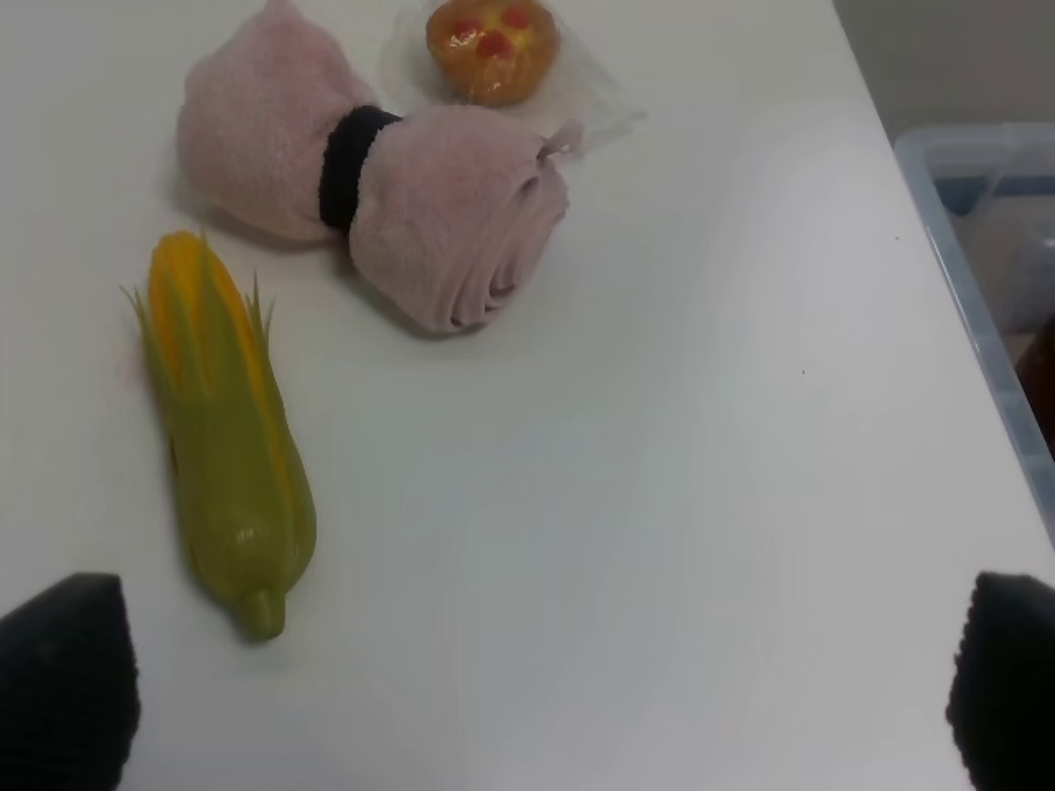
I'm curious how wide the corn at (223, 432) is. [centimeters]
4.6 centimeters
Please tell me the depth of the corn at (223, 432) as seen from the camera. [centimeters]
38.8 centimeters
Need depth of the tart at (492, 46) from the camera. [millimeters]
534 millimeters
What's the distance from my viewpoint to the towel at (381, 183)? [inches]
17.1 inches
